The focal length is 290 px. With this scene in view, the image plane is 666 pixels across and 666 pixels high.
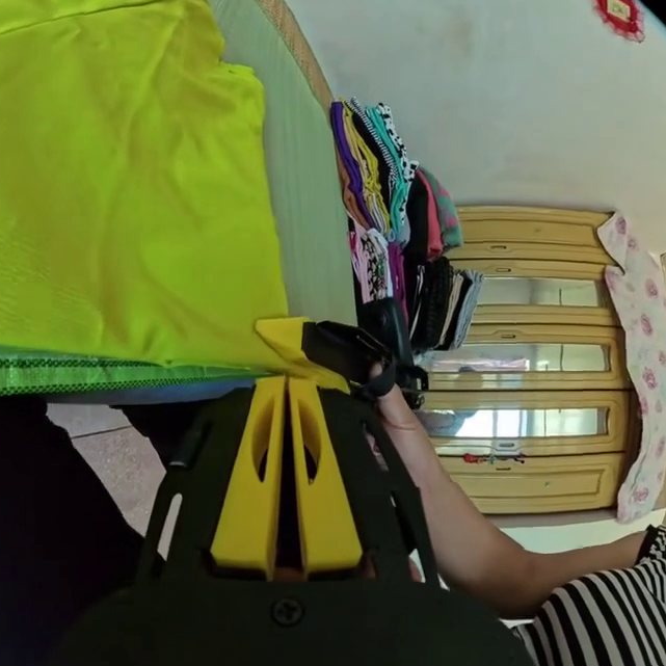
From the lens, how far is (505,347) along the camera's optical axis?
5.166 ft

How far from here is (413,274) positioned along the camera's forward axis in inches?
53.47

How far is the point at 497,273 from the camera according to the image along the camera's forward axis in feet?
5.21

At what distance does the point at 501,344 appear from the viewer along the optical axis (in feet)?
5.18

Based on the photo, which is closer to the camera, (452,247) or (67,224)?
(67,224)

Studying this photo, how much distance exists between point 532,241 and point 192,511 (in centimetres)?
205.6

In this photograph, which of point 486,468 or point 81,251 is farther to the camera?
point 486,468

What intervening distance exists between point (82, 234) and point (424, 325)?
1.33 metres

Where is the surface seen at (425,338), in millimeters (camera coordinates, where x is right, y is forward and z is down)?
(422, 1318, 14)

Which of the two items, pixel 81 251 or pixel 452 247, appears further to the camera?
pixel 452 247

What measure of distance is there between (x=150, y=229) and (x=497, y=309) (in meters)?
1.80

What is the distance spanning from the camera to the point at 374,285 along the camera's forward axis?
907 millimetres

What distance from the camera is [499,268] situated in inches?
62.49

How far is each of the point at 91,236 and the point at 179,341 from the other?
0.08 metres

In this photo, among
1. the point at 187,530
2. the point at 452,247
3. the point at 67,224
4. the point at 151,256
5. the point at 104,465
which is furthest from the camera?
the point at 452,247

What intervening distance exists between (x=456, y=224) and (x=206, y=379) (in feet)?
4.82

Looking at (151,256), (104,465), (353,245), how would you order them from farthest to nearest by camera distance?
(353,245)
(104,465)
(151,256)

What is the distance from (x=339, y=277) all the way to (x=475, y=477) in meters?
1.48

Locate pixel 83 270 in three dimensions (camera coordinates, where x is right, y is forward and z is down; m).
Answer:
(-0.119, 0.110, -0.037)

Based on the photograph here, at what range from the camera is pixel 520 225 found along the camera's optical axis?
159.3 centimetres

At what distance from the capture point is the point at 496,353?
1.59 metres

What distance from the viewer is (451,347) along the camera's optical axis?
1.32 metres

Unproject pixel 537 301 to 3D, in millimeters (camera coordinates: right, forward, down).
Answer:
(1236, 1563, -236)
